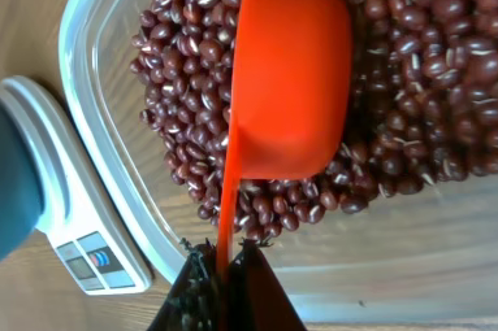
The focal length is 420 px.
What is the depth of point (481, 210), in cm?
14.3
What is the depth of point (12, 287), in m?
0.82
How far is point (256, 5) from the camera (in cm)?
10.4
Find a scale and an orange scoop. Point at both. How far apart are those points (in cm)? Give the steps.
Scale: pixel (81, 225), depth ≈ 35.8 cm
Orange scoop: pixel (291, 55), depth ≈ 10.2 cm
Offset across the image ≈ 18.3 cm
Depth offset = 35.8 - 10.2 = 25.6 cm
Distance = √(offset across the image² + depth offset²) = √(18.3² + 25.6²) = 31.5 cm
